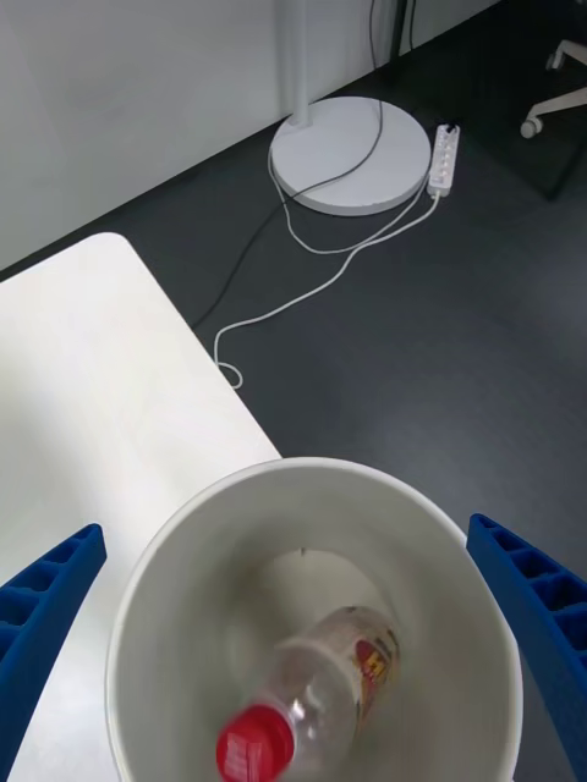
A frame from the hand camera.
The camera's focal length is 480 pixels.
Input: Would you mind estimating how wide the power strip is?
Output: 3.1 inches
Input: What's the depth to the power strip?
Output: 66.0 inches
